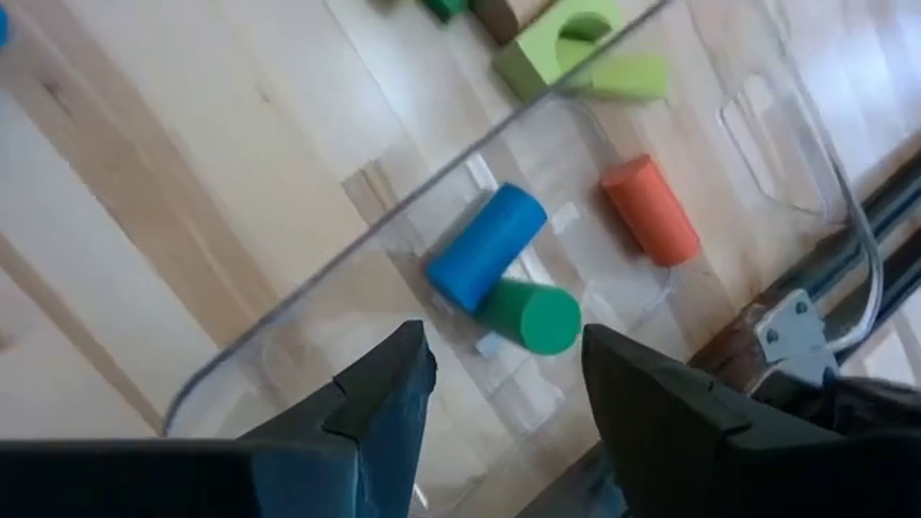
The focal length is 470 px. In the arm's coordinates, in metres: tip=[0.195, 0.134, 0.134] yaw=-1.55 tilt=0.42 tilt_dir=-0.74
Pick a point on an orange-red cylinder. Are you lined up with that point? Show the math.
Orange-red cylinder: pixel (649, 212)
Spot straight below the gripper: (409, 280)
Offset right in the picture ≈ 0.130 m
Offset up in the picture ≈ 0.036 m
Picture right, in the arm's axes = (cos(yaw), sin(yaw)) = (cos(-1.55), sin(-1.55)) = (0.021, -1.000)
Picture up, in the arm's axes = (-sin(yaw), cos(yaw)) = (1.000, 0.021)
Move = offset right * picture right + offset up * picture up = 0.130 * (0.021, -1.000) + 0.036 * (1.000, 0.021) = (0.039, -0.129) m
Goal = tip + move = (0.195, 0.134) + (0.039, -0.129) = (0.234, 0.005) m
Length of the move = sqrt(0.039^2 + (-0.129)^2) = 0.135 m
Lined up (within 0.02 m)? 0.135 >= 0.02, so no
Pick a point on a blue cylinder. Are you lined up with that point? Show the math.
Blue cylinder: pixel (484, 246)
Spot straight below the gripper: (409, 280)
Offset right in the picture ≈ 0.031 m
Offset up in the picture ≈ 0.018 m
Picture right, in the arm's axes = (cos(yaw), sin(yaw)) = (cos(-1.55), sin(-1.55)) = (0.021, -1.000)
Picture up, in the arm's axes = (-sin(yaw), cos(yaw)) = (1.000, 0.021)
Move = offset right * picture right + offset up * picture up = 0.031 * (0.021, -1.000) + 0.018 * (1.000, 0.021) = (0.019, -0.031) m
Goal = tip + move = (0.195, 0.134) + (0.019, -0.031) = (0.214, 0.103) m
Length of the move = sqrt(0.019^2 + (-0.031)^2) = 0.036 m
Lined up (within 0.02 m)? 0.036 >= 0.02, so no
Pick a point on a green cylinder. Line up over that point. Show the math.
Green cylinder: pixel (531, 317)
Spot straight below the gripper: (409, 280)
Offset right in the picture ≈ 0.041 m
Offset up in the picture ≈ -0.010 m
Picture right, in the arm's axes = (cos(yaw), sin(yaw)) = (cos(-1.55), sin(-1.55)) = (0.021, -1.000)
Picture up, in the arm's axes = (-sin(yaw), cos(yaw)) = (1.000, 0.021)
Move = offset right * picture right + offset up * picture up = 0.041 * (0.021, -1.000) + (-0.010) * (1.000, 0.021) = (-0.009, -0.041) m
Goal = tip + move = (0.195, 0.134) + (-0.009, -0.041) = (0.186, 0.093) m
Length of the move = sqrt((-0.009)^2 + (-0.041)^2) = 0.042 m
Lined up to begin with (within 0.02 m)? 0.042 >= 0.02, so no
